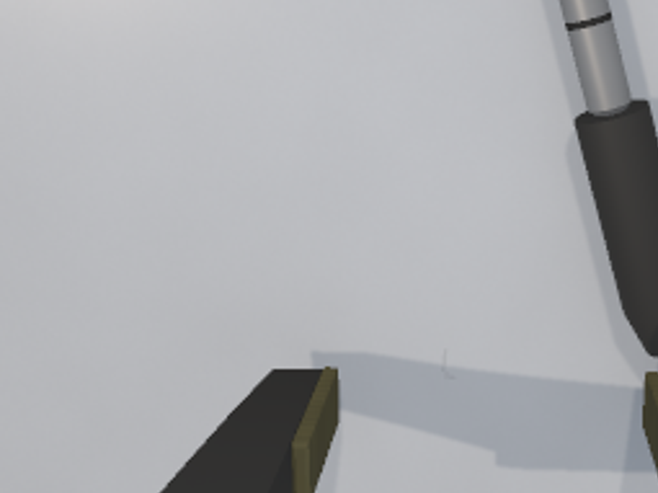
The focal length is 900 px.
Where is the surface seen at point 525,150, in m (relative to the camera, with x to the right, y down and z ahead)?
(0.029, -0.014, 0.130)

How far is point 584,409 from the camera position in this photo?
14.2 centimetres

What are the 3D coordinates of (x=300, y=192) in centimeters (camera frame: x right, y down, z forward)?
(-0.4, -0.8, 13.9)

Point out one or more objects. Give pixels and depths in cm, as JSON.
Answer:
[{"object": "plug", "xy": [620, 143], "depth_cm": 11.6}]

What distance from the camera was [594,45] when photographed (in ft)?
0.375

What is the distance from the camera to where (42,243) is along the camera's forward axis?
15.0cm

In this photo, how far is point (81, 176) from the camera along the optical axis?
14.5 centimetres

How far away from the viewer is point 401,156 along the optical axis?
13.4 centimetres

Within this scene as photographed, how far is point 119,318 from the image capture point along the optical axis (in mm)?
152

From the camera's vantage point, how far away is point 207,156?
0.140 metres

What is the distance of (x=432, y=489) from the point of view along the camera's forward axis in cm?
15.2
